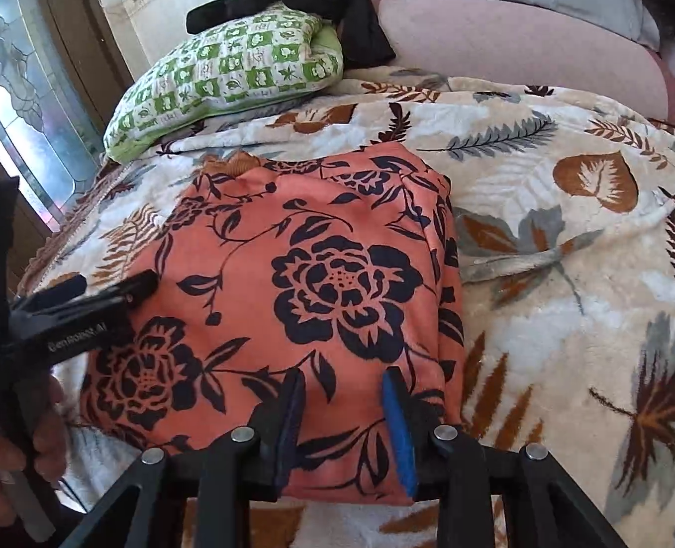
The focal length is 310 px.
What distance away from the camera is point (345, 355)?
125 millimetres

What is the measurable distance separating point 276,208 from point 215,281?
0.069 m

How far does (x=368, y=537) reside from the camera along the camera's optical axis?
107 millimetres

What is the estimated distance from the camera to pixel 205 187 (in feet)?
0.837

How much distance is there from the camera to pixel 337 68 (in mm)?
419

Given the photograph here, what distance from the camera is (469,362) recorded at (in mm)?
163

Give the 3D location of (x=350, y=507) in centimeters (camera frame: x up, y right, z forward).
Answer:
(-11.5, 0.6, 11.9)

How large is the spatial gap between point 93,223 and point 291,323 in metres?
0.501

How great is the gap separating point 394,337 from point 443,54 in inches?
21.11

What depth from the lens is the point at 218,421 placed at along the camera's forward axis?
111mm

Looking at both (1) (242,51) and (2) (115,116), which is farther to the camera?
(2) (115,116)

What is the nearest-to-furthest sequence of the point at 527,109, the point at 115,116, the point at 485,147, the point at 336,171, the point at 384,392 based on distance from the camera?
1. the point at 384,392
2. the point at 336,171
3. the point at 485,147
4. the point at 527,109
5. the point at 115,116

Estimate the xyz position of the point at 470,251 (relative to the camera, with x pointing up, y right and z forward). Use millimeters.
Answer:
(18, 101, 218)

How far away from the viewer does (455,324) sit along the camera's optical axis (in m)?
0.142

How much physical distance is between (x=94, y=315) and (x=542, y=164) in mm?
413

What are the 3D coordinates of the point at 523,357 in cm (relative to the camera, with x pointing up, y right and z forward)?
(-4.9, 11.2, 15.5)

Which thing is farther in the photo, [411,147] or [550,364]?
[411,147]

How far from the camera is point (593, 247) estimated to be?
191 millimetres

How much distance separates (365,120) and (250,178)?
20.6 cm

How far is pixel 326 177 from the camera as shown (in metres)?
0.256

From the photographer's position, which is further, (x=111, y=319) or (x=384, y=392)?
(x=111, y=319)

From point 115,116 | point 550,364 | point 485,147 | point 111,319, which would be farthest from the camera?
point 115,116

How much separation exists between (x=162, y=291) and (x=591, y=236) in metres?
0.330
